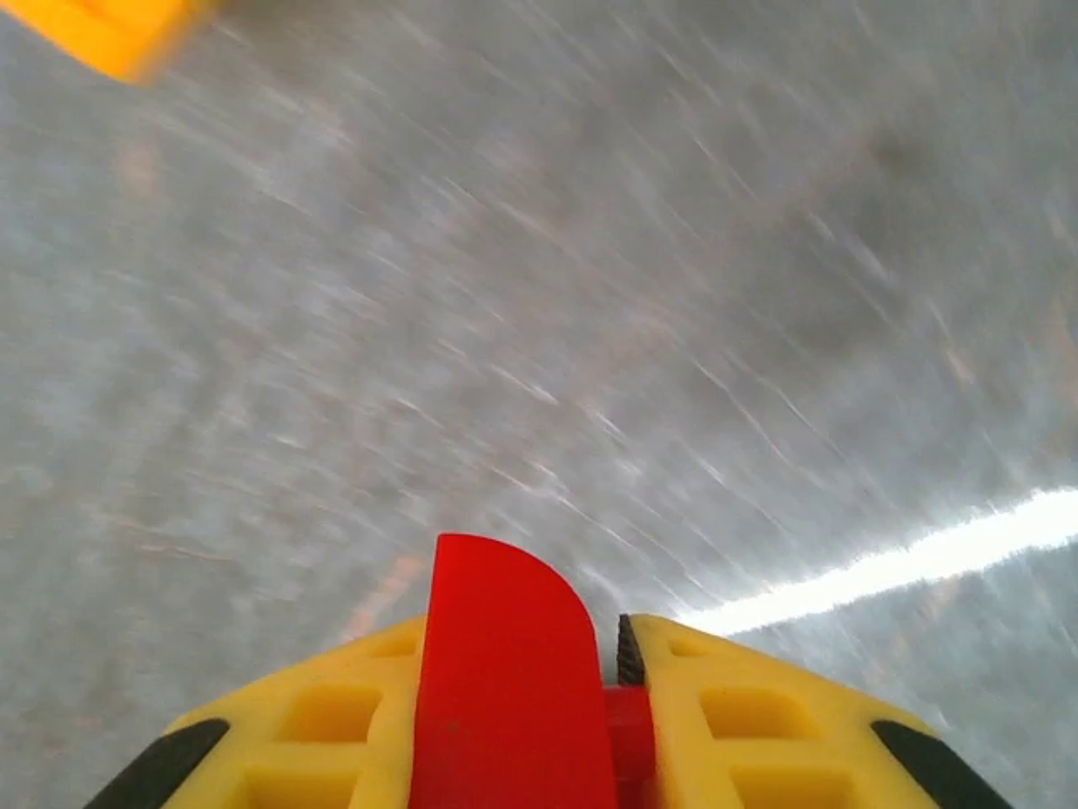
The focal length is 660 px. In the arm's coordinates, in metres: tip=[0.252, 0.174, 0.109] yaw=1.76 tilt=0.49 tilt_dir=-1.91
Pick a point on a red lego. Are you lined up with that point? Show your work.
Red lego: pixel (506, 658)
Going straight down, the gripper lands at: (693, 464)
Error right in the picture ≈ 0.007 m (measured parallel to the ground, though from here the point appears left of the landing spot)
Error up in the picture ≈ 0.015 m (measured parallel to the ground, though from here the point appears below the landing spot)
Picture right, in the arm's axes = (cos(yaw), sin(yaw)) = (cos(1.76), sin(1.76)) = (-0.188, 0.982)
Picture up, in the arm's axes = (-sin(yaw), cos(yaw)) = (-0.982, -0.188)
Move = error right · picture right + error up · picture up = 0.007 · (-0.188, 0.982) + 0.015 · (-0.982, -0.188) = (-0.016, 0.004) m
Goal = tip + move = (0.252, 0.174) + (-0.016, 0.004) = (0.236, 0.178) m
Length of the move = √((-0.016)² + 0.004²) = 0.016 m
Lined up (within 0.02 m)? 0.016 < 0.02, so yes
